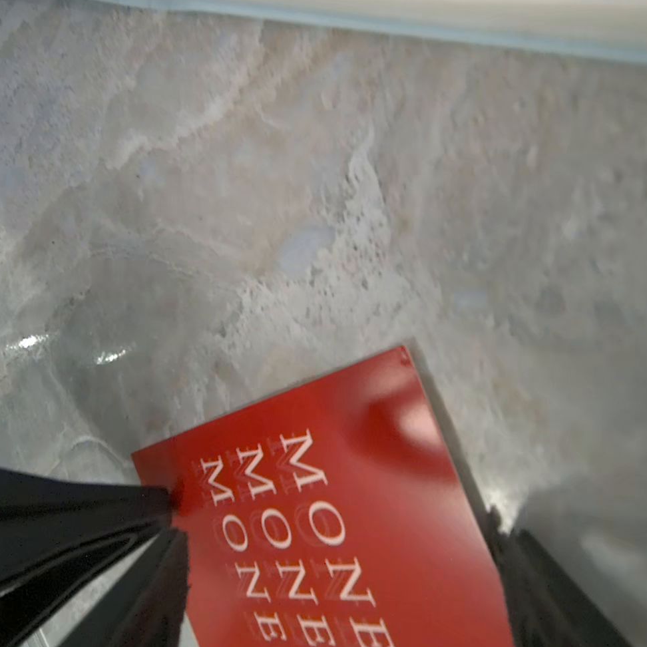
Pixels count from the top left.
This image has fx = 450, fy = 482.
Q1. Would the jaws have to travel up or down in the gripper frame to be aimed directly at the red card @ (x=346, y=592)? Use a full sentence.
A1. In the gripper's frame, the vertical direction toward the red card @ (x=346, y=592) is down.

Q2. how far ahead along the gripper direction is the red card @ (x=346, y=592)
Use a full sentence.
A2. Only counting the approach direction, the red card @ (x=346, y=592) is forward of the fingertip plane by 1.7 cm.

